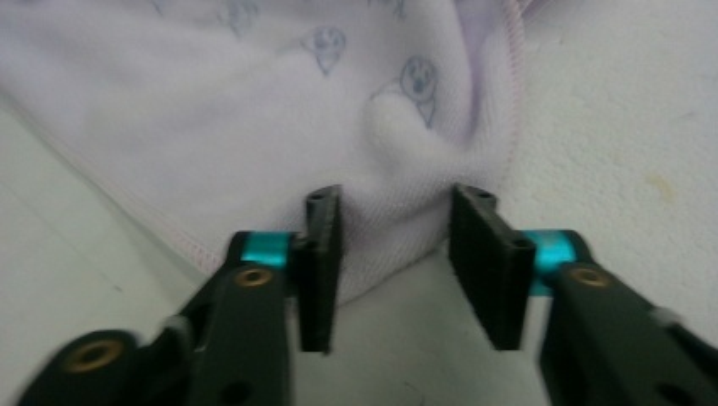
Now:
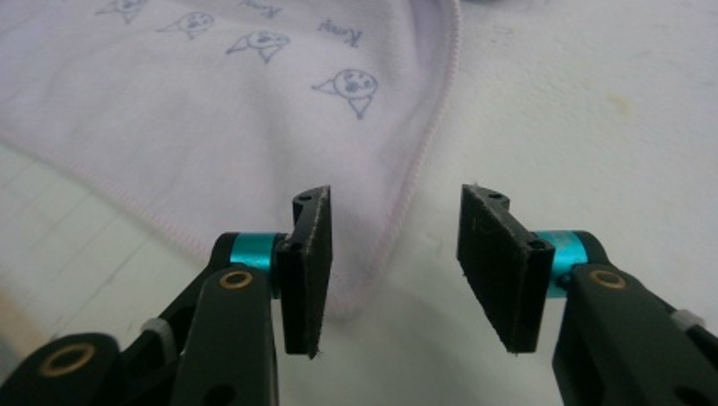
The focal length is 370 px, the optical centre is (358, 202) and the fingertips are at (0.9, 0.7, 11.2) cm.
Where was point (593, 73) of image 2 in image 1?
[625, 142]
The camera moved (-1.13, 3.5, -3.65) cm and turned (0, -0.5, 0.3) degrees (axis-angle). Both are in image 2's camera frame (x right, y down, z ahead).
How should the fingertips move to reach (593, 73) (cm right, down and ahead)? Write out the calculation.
Same point in image 1: (625, 142)
Lens distortion: small
With the camera's turn undone = (625, 142) rotated by (0, 0.5, -0.3) degrees = (630, 140)
Shift in y = 140 − 73 = 67 px
Pixels from centre = 140 − 202 = -62 px
Depth = (focal length × move down − pixels from centre × move ahead) ÷ shift = (370 × 3.5 − (-62) × (-3.65)) ÷ 67 = (1295 − 226.3) ÷ 67 = 1068.7 ÷ 67 = 16.0 cm
Right of the camera ≈ 10.3 cm
Down from the camera ≈ -5.7 cm
Offset = (right, down, depth) − fingertips = (10.3, -5.7, 16.0) − (0.9, 0.7, 11.2) = (9.4, -6.4, 4.8) cm
Between the fingers? no
